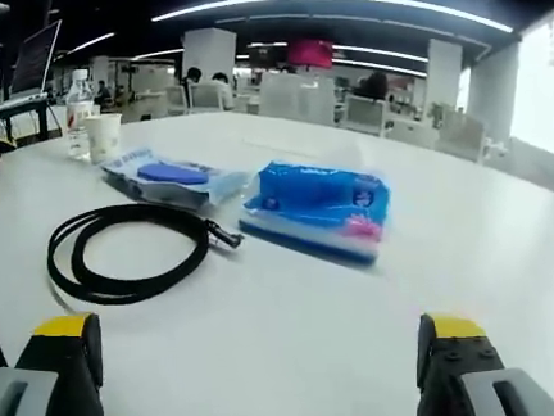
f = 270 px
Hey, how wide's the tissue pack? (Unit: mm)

77 millimetres.

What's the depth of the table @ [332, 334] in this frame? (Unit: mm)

153 millimetres.

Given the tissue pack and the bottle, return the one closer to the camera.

The tissue pack.

